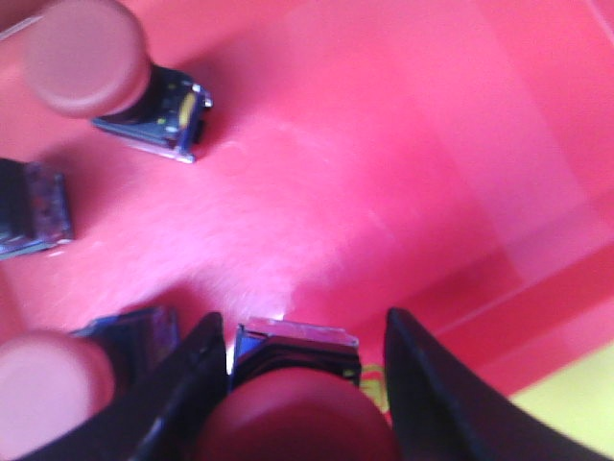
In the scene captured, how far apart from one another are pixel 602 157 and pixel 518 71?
5.2 centimetres

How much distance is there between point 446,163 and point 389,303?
6.7 cm

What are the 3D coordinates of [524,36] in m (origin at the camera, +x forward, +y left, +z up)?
(0.214, -0.099, 0.082)

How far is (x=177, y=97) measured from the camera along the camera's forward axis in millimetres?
182

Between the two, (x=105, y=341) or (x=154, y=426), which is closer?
(x=154, y=426)

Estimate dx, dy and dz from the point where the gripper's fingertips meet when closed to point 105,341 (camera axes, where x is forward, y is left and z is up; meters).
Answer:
(0.033, 0.066, -0.006)

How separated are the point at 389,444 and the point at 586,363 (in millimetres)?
151

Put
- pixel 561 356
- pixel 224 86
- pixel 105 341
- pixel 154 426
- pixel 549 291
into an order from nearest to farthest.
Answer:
pixel 154 426, pixel 105 341, pixel 561 356, pixel 549 291, pixel 224 86

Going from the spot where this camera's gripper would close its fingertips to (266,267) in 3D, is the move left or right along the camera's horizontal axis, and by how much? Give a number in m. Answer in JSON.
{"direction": "left", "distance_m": 0.020}

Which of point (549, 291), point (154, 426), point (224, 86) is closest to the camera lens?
point (154, 426)

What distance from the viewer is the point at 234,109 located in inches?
8.60

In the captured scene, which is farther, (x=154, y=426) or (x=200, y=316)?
(x=200, y=316)

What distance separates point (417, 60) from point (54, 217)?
175 millimetres

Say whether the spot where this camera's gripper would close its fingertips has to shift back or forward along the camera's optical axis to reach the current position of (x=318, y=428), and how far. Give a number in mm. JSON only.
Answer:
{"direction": "back", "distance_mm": 35}

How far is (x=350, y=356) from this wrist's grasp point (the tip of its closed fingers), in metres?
0.01

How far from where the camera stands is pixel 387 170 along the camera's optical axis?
0.21 meters

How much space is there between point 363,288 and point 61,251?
0.450 feet

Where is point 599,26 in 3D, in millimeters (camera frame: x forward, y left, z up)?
(213, -132, 86)

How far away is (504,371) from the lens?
174 millimetres

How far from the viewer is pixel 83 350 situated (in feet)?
0.44

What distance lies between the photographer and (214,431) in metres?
0.08

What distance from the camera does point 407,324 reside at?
4.07 inches

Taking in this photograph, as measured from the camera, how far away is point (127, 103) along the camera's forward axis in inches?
5.88

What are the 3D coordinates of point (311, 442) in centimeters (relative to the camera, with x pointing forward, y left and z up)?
(8.1, -0.1, -3.8)

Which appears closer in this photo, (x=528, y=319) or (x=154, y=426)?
(x=154, y=426)

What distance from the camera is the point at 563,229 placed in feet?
0.67

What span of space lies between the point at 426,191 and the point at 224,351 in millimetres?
135
